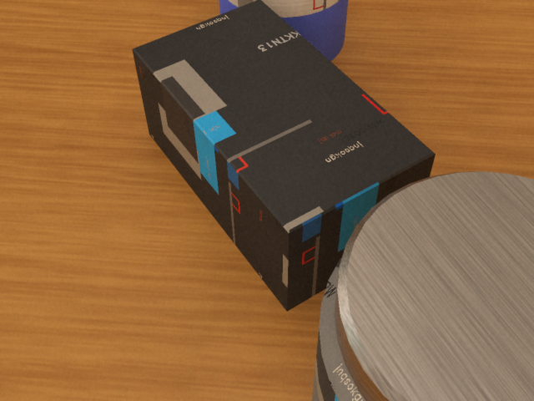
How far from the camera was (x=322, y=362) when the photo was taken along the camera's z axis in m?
0.17

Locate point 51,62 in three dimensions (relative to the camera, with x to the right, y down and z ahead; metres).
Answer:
(-0.129, -0.083, 0.405)

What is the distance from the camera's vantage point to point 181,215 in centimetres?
33.0

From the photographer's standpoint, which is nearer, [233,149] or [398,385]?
[398,385]

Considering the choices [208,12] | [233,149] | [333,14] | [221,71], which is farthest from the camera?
[208,12]

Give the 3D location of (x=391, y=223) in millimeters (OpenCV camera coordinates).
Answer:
(31, 6, 170)

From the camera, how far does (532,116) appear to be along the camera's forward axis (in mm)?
371

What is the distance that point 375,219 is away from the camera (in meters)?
0.17

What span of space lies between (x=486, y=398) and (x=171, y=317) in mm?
176

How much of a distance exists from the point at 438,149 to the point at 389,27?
0.11 m

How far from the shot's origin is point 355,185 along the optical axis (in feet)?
0.87

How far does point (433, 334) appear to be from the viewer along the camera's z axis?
5.90 inches

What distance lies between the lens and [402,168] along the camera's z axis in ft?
0.88

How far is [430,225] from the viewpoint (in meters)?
0.17

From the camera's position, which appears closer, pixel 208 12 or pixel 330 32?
pixel 330 32

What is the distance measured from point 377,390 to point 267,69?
0.636 ft

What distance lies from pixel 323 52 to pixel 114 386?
8.69 inches

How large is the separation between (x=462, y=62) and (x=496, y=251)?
0.861ft

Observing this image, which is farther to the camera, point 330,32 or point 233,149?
point 330,32

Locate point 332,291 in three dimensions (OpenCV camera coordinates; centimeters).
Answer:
(1.7, 2.4, 17.8)

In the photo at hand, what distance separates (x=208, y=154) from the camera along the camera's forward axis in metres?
0.29

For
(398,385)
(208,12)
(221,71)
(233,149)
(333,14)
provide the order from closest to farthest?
1. (398,385)
2. (233,149)
3. (221,71)
4. (333,14)
5. (208,12)
